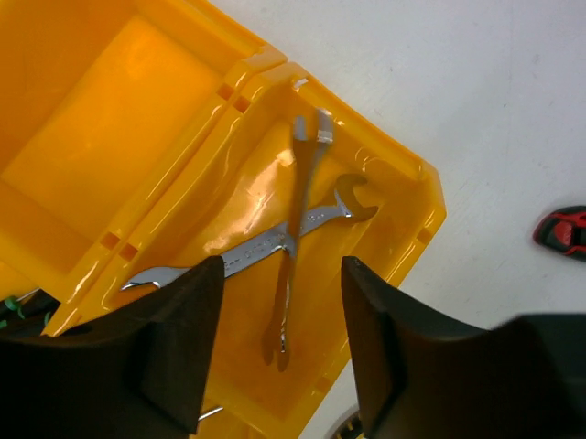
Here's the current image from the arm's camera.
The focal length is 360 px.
**does the tool need to go right to center on the bottom wrench located at (240, 261)**
No

**How far ahead of the fingertips, along the approach axis, is the bottom wrench located at (240, 261)?**
0.9 inches

